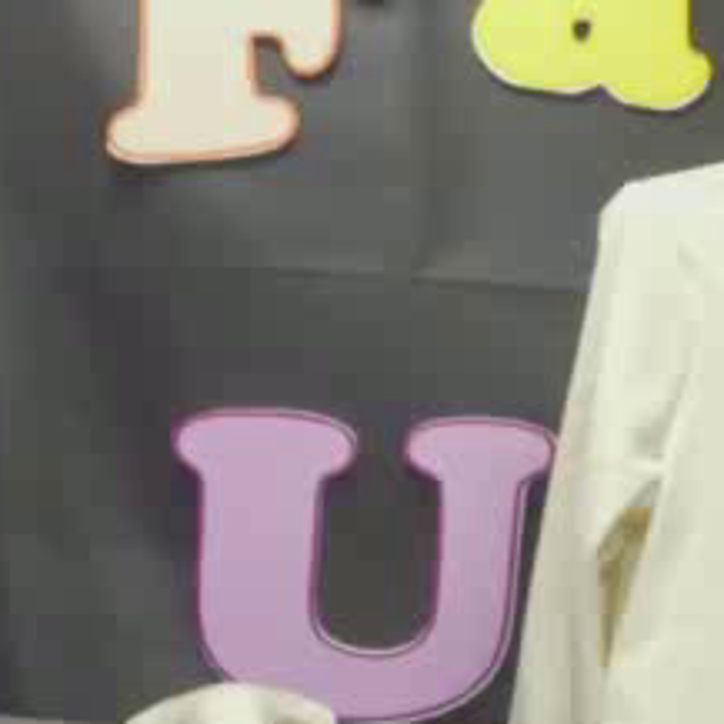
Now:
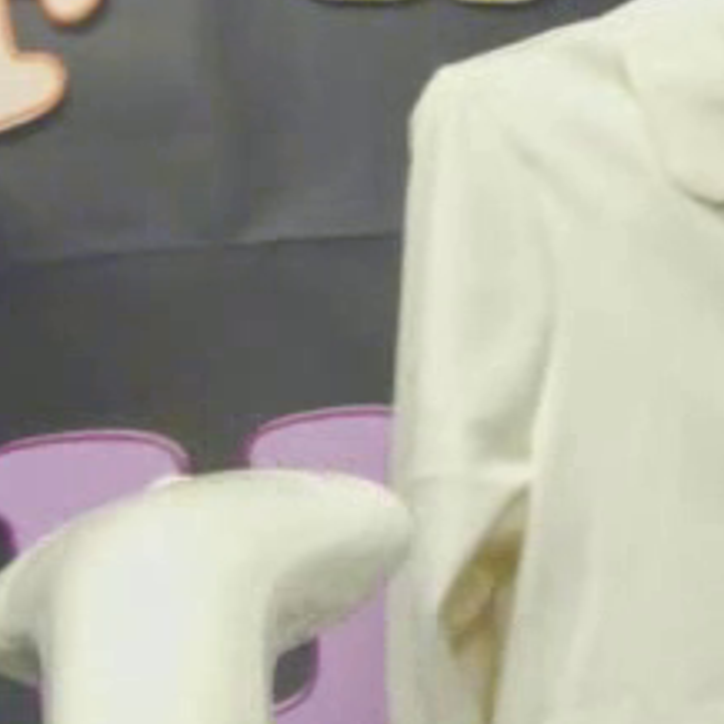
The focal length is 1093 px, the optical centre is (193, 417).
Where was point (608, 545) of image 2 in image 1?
[706, 524]
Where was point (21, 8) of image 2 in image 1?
[265, 56]
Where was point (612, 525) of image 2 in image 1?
[709, 511]
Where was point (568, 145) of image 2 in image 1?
[711, 253]
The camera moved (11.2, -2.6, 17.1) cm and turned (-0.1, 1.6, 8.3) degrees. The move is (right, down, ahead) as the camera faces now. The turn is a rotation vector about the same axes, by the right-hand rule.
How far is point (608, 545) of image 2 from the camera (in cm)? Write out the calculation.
Same point in image 1: (706, 524)
Lens distortion: too large to triangulate
Depth by eye ~ 35.2 cm
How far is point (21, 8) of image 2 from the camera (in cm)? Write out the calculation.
Same point in image 1: (265, 56)
Lens distortion: too large to triangulate
Depth by eye ~ 78.1 cm
